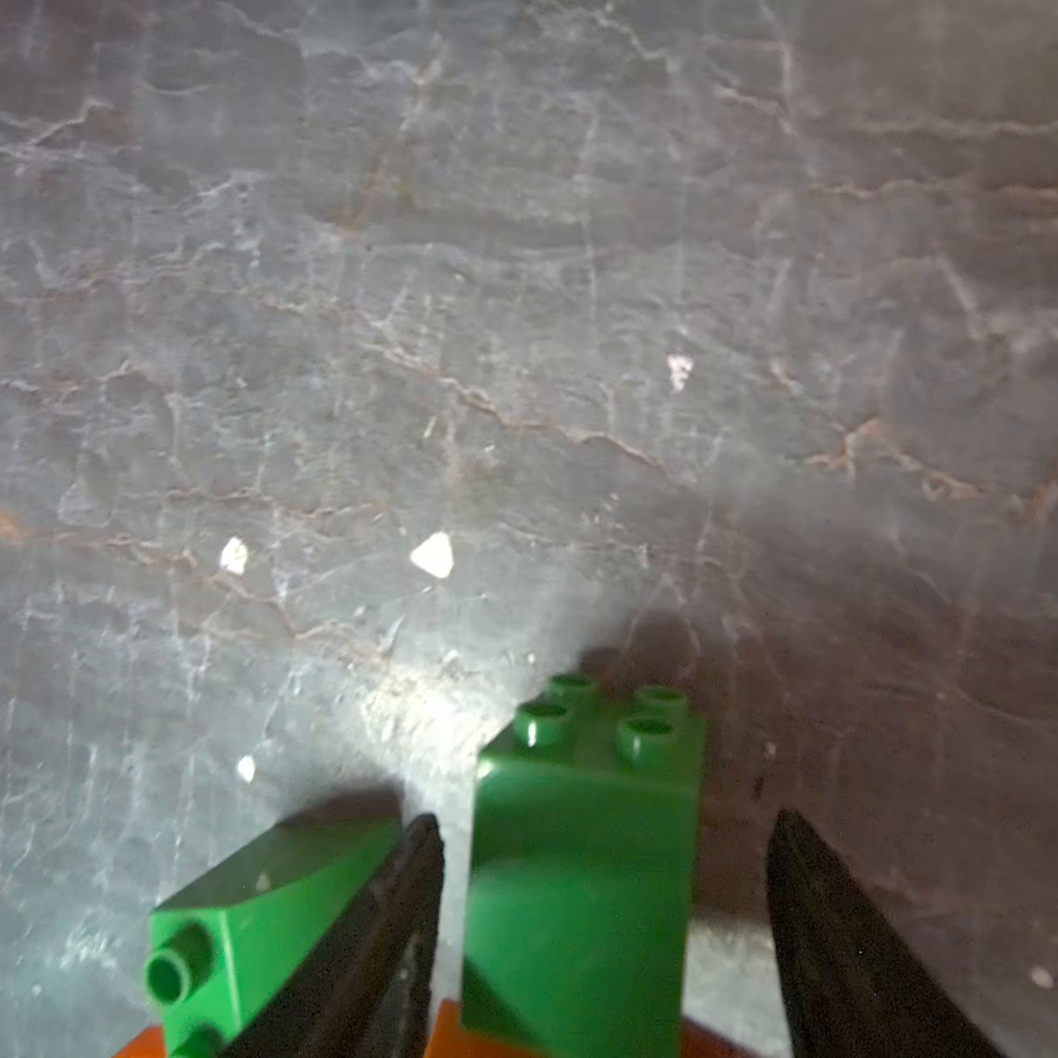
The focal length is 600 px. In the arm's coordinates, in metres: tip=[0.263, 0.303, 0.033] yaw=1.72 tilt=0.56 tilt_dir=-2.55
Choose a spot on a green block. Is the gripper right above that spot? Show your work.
Green block: at (593, 765)
Going straight down, the gripper lands at: (591, 853)
Offset right in the picture: about 0.004 m
Offset up in the picture: about 0.017 m
Picture right, in the arm's axes = (cos(yaw), sin(yaw)) = (cos(1.72), sin(1.72)) = (-0.149, 0.989)
Picture up, in the arm's axes = (-sin(yaw), cos(yaw)) = (-0.989, -0.149)
Move = offset right * picture right + offset up * picture up = 0.004 * (-0.149, 0.989) + 0.017 * (-0.989, -0.149) = (-0.017, 0.001) m
New position = tip + move = (0.263, 0.303) + (-0.017, 0.001) = (0.246, 0.304) m
Length of the move = sqrt((-0.017)^2 + 0.001^2) = 0.017 m
Lined up (within 0.02 m)? 0.017 < 0.02, so yes
